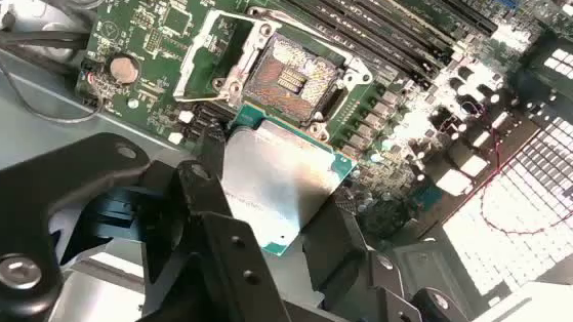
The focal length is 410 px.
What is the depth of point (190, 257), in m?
0.093
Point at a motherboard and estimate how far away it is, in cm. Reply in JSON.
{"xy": [364, 70], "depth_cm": 29.5}
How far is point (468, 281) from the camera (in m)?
0.286
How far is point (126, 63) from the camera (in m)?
0.293
